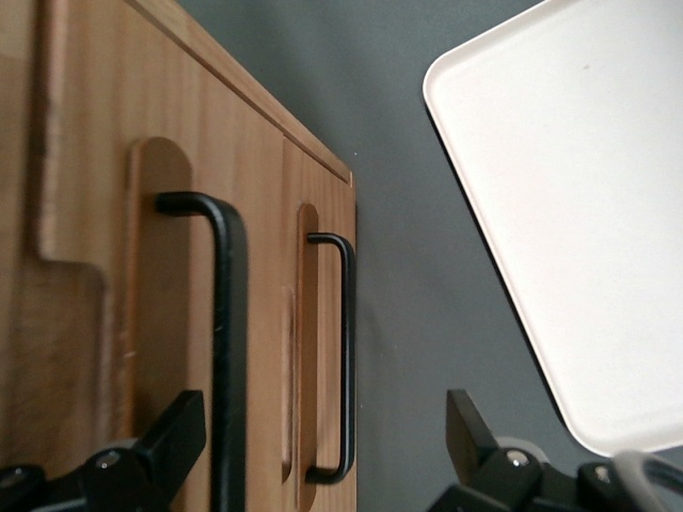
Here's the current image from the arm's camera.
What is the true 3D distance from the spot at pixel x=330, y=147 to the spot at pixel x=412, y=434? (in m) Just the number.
0.295
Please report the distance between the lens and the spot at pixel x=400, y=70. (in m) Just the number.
0.408
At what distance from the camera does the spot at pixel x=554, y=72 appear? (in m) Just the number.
0.367
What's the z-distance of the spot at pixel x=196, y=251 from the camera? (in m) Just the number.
0.162
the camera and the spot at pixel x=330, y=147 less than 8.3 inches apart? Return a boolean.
False
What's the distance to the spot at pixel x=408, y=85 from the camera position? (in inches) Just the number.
16.0
